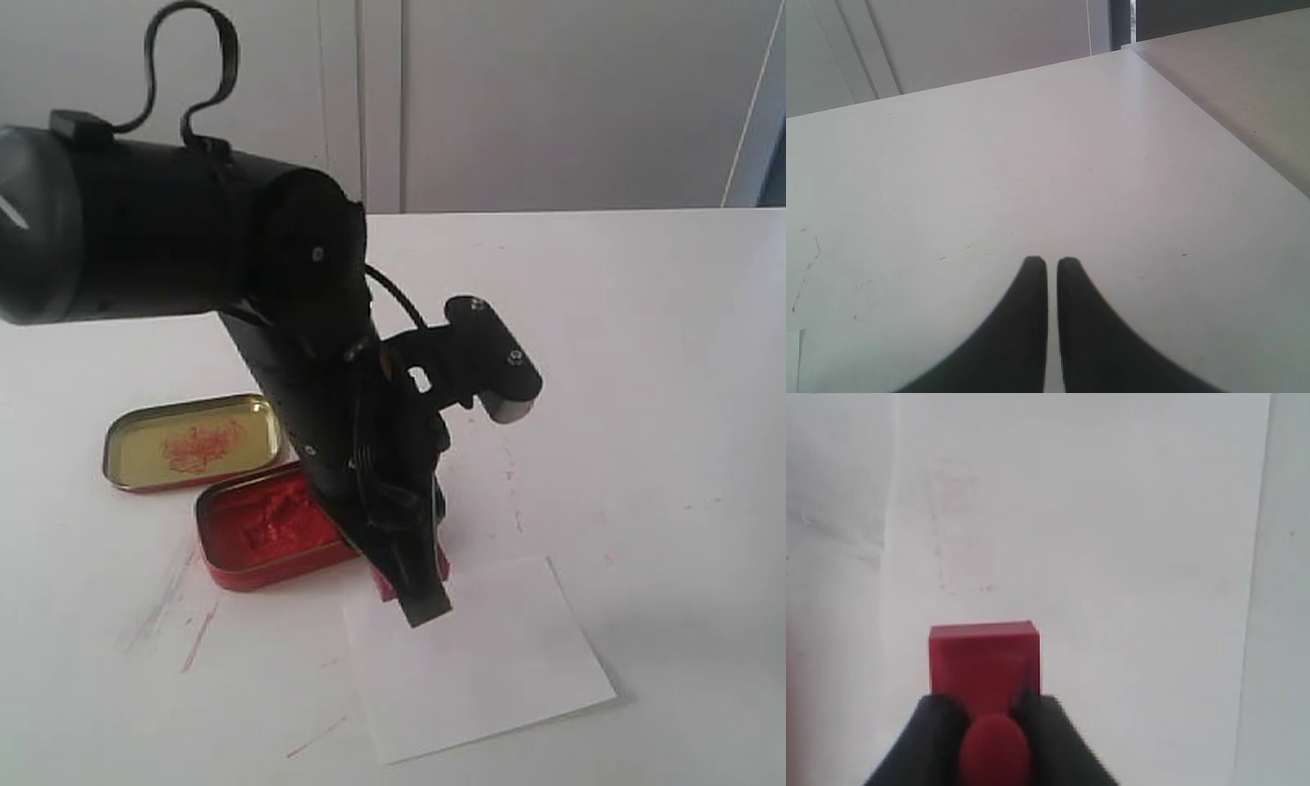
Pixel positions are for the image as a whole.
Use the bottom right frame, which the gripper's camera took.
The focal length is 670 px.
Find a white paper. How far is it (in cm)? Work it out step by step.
Location: (1104, 475)
Opposite edges: (886, 529), (1253, 559)
Size in pixels = sqrt((1253 - 886)^2 + (559 - 529)^2) = 368 px
Physical size ≈ 10.8 cm
Distance = focal length * physical size / size in pixels = 670 * 10.8 / 368 = 19.7 cm
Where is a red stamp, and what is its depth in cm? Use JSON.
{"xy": [984, 662], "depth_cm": 11.6}
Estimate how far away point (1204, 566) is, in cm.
19.7
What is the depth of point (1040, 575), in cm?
19.7
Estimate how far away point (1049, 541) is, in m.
0.197
